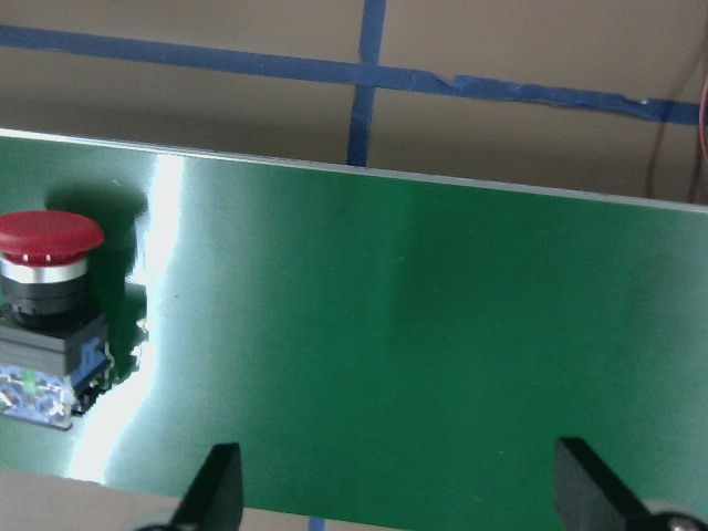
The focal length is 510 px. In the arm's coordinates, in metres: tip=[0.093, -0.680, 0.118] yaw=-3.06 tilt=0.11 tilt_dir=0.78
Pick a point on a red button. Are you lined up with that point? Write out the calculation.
Red button: pixel (35, 237)
Where the gripper would land: (395, 387)
Offset right in the image ~ -0.125 m
Offset up in the image ~ 0.066 m
Image right, in the arm's axes = (cos(yaw), sin(yaw)) = (cos(-3.06), sin(-3.06)) = (-0.997, -0.082)
Image up, in the arm's axes = (-sin(yaw), cos(yaw)) = (0.082, -0.997)
Move = offset right * image right + offset up * image up = -0.125 * (-0.997, -0.082) + 0.066 * (0.082, -0.997) = (0.130, -0.056) m
Target = tip + move = (0.093, -0.680) + (0.130, -0.056) = (0.223, -0.736) m
Distance to move = sqrt(0.130**2 + (-0.056)**2) = 0.142 m
Lined up (within 0.02 m)? 0.142 >= 0.02, so no
